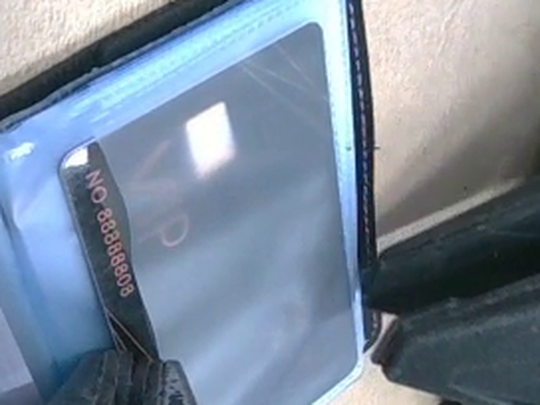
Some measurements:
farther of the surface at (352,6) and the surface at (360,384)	the surface at (360,384)
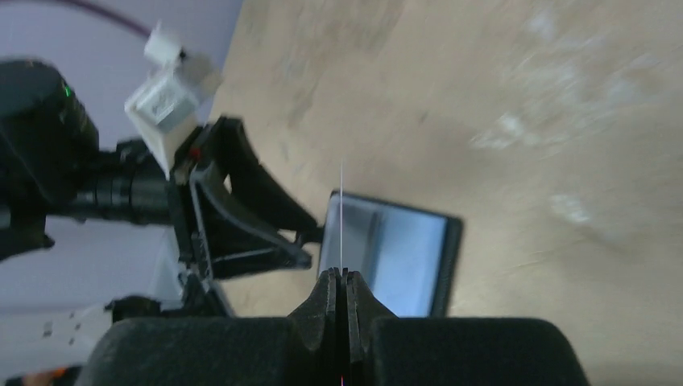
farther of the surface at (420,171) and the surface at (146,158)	the surface at (420,171)
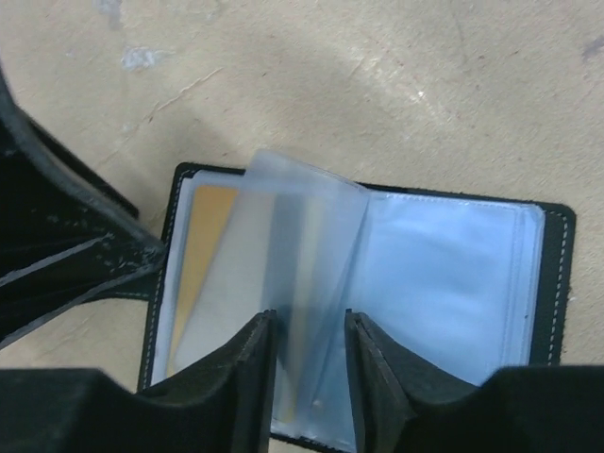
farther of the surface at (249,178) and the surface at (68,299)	the surface at (249,178)
